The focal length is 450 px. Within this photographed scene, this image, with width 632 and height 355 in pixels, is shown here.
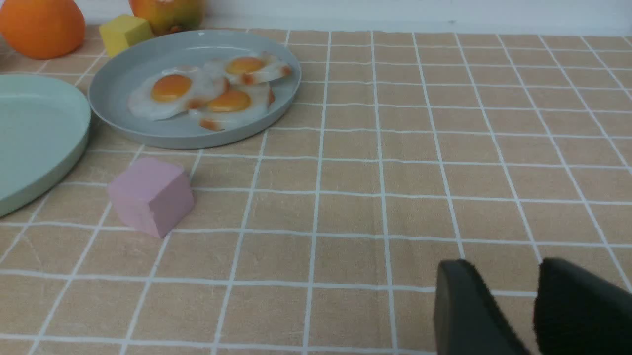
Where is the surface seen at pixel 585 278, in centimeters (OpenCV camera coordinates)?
(5.5, 2.0, 9.5)

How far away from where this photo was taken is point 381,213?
1.016ft

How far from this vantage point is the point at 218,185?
1.085ft

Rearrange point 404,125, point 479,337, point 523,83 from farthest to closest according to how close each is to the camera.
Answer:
point 523,83 > point 404,125 > point 479,337

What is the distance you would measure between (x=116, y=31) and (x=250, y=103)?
0.559 feet

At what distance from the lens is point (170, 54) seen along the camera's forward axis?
0.466 metres

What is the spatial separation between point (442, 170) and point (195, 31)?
304mm

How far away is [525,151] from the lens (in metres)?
0.360

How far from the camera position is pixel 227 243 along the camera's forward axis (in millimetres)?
291

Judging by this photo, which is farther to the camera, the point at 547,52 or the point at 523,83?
the point at 547,52

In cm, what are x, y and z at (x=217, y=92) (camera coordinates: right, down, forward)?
(-9.5, -8.2, 39.5)

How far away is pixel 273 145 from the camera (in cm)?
36.6

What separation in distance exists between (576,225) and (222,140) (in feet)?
0.867

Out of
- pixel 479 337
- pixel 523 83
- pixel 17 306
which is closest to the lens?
pixel 479 337

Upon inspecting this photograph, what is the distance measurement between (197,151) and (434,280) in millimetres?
209

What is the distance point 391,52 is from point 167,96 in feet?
0.786

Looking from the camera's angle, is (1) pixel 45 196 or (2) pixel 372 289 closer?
(2) pixel 372 289

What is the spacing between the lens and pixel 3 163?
0.342m

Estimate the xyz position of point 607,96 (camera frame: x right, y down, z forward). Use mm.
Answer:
(262, -83, 420)

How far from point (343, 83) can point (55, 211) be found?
268mm

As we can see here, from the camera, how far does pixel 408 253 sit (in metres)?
0.285

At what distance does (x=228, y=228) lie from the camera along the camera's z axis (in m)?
0.300

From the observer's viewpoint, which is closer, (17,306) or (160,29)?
(17,306)
